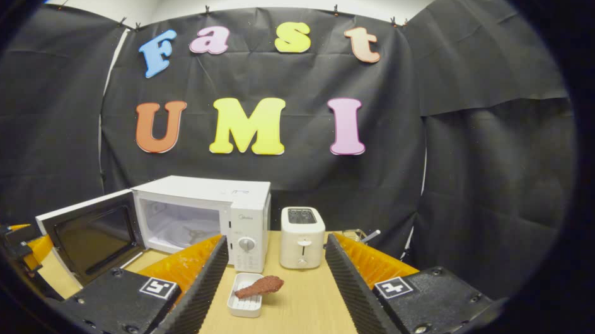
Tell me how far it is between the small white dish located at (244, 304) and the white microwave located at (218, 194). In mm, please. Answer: roughly 355 mm
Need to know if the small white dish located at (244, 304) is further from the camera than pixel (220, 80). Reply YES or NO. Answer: NO
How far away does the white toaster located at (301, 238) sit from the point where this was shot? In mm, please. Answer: roughly 531 mm
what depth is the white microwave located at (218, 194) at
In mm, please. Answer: roughly 546 mm
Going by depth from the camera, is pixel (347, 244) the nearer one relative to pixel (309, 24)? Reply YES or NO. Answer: YES
